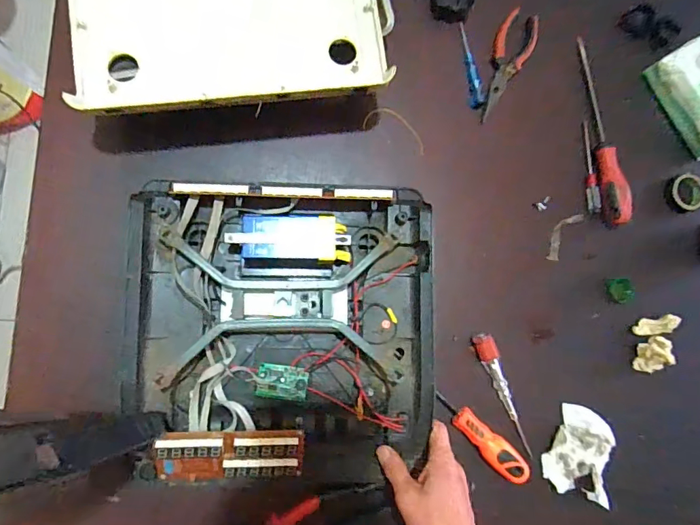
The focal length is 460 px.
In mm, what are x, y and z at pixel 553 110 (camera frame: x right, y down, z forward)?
(264, -197, 606)

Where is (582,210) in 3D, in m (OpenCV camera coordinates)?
(0.304, -0.068, 0.610)

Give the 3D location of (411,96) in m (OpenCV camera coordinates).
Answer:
(0.078, -0.214, 0.597)

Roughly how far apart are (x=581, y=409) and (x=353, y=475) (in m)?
0.29

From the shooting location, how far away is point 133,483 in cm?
47.9

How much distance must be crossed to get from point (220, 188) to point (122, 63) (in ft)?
0.58

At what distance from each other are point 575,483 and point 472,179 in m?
0.39

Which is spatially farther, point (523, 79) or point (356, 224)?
point (523, 79)

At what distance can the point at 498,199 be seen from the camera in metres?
0.61

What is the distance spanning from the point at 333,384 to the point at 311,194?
213 mm

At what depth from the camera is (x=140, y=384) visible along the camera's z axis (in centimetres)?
46.2

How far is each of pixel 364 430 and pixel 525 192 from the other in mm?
363

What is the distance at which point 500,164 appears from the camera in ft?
1.98

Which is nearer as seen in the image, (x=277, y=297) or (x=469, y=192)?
(x=277, y=297)

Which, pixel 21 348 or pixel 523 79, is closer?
pixel 21 348

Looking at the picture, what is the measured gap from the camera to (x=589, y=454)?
0.54 meters

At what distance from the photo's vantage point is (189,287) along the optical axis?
1.623 feet

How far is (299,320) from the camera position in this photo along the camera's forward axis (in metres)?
0.48

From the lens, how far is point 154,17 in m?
0.52

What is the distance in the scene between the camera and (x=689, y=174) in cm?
62.3

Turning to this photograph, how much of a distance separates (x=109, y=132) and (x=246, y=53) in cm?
18.6
